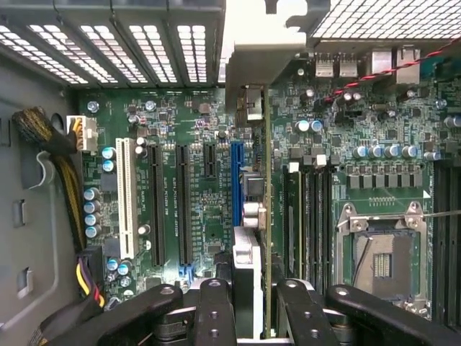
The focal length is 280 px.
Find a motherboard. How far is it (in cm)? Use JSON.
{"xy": [353, 158], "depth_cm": 22.3}
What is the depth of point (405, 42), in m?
0.186
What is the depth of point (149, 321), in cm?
9.1
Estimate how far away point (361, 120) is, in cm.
22.2
